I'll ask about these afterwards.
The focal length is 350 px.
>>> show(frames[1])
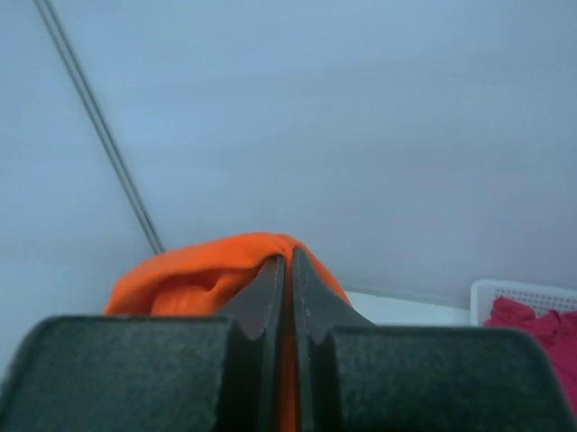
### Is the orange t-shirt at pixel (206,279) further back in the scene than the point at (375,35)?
no

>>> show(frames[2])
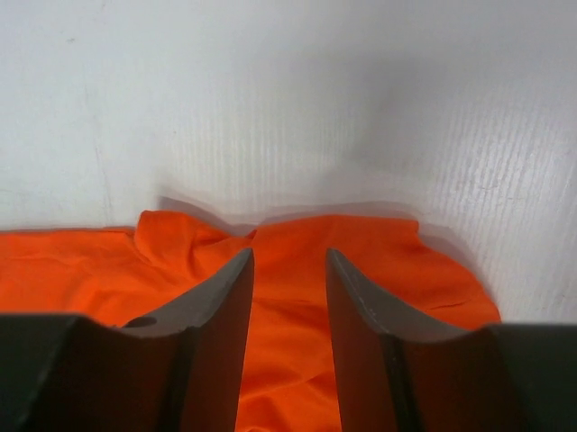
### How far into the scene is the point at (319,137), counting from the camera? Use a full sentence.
The point at (319,137) appears at a camera distance of 0.195 metres.

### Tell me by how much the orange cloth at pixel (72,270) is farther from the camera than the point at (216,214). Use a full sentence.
The orange cloth at pixel (72,270) is more remote from the camera than the point at (216,214) by 0.069 metres.

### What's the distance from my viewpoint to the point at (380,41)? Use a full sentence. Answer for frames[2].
The image puts the point at (380,41) at a depth of 0.169 metres.

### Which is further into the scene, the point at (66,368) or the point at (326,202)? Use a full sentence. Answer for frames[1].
Of the point at (66,368) and the point at (326,202), the camera is farther from the point at (326,202).

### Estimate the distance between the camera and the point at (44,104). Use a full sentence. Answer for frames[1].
The point at (44,104) lies at roughly 0.831 metres from the camera.

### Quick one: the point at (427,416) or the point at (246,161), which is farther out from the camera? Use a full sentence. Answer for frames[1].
Comparing how far the point at (246,161) and the point at (427,416) are from the camera, the farther is the point at (246,161).

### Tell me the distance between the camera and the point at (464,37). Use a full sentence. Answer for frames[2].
The distance from the camera to the point at (464,37) comes out to 0.157 metres.

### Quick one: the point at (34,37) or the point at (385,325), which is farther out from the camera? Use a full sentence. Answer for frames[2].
In terms of distance to the camera, between the point at (385,325) and the point at (34,37) the larger belongs to the point at (34,37).

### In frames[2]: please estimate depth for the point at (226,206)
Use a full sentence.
The point at (226,206) lies at roughly 0.231 metres from the camera.

